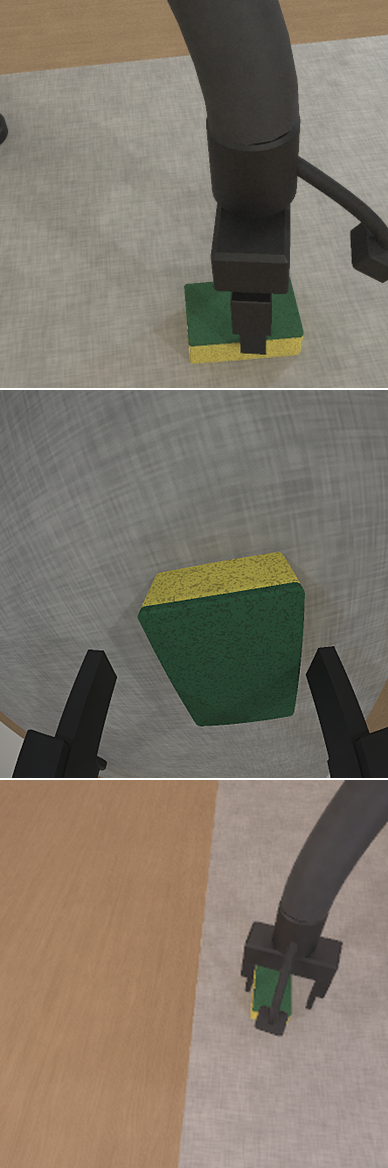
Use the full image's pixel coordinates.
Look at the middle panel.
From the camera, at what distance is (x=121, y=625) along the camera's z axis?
6.07 inches

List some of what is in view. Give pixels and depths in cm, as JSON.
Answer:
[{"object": "sponge", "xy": [229, 637], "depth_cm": 10.0}]

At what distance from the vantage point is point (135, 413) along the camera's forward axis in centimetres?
8.7

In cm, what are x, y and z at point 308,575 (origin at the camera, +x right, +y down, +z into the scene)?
(6.5, -0.5, 12.3)

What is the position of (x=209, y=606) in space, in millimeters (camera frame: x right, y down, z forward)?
(6, 9, 92)

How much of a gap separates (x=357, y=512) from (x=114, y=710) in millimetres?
284

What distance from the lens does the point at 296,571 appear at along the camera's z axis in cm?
12.2

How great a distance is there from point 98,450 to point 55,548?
2.59 inches

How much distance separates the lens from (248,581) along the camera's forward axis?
3.86 inches

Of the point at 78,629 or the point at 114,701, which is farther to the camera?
the point at 114,701

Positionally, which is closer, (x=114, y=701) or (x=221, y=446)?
(x=221, y=446)

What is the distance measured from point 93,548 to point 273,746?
1.066 ft

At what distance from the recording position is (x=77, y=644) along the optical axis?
171 mm

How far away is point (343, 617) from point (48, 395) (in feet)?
0.750

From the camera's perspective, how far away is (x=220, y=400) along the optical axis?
8.2cm

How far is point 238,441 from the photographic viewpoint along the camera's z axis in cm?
9.1

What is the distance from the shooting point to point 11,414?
0.083 m
